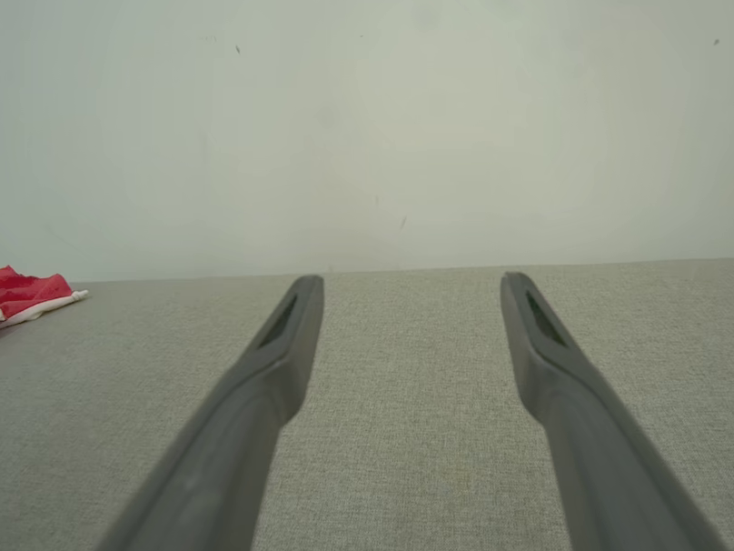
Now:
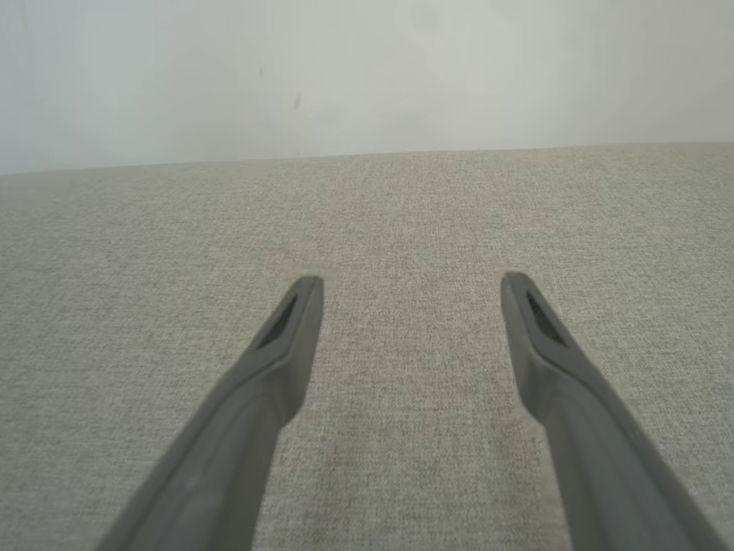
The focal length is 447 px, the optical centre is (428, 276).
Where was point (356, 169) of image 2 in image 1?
[469, 285]
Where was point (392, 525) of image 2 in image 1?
[541, 530]
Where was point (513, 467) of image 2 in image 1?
hidden
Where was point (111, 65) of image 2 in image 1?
[270, 198]
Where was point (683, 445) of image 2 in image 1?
[730, 490]
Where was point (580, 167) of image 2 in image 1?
[645, 284]
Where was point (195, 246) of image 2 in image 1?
[369, 344]
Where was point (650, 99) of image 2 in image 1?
[703, 218]
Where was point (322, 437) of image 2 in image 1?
[486, 475]
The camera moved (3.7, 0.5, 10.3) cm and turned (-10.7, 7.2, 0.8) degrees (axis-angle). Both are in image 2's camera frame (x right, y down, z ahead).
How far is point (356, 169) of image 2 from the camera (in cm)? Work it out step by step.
In image 1: (469, 285)
Lens distortion: small
With the camera's turn undone = (469, 285) rotated by (10.7, -7.2, -0.8) degrees = (412, 201)
Parallax in x = 412 - 356 = 56 px
Pixels from centre = 412 - 428 = -16 px
Depth = (focal length × move right - pixels from centre × move ahead) / parallax = (447 × 3.7 - (-16) × 10.3) / 56 = (1653.9 - (-164.8)) / 56 = 1818.7 / 56 = 32.5 cm
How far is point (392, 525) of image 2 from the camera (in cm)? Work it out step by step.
In image 1: (541, 530)
Lens distortion: small
With the camera's turn undone = (541, 530) rotated by (10.7, -7.2, -0.8) degrees = (479, 424)
Parallax in y = 424 - 525 = -101 px
Pixels from centre = 424 - 276 = 148 px
Depth = (focal length × move down - pixels from centre × move ahead) / parallax = (447 × 0.5 - 148 × 10.3) / (-101) = (223.5 - 1524.4) / (-101) = -1300.9 / (-101) = 12.9 cm
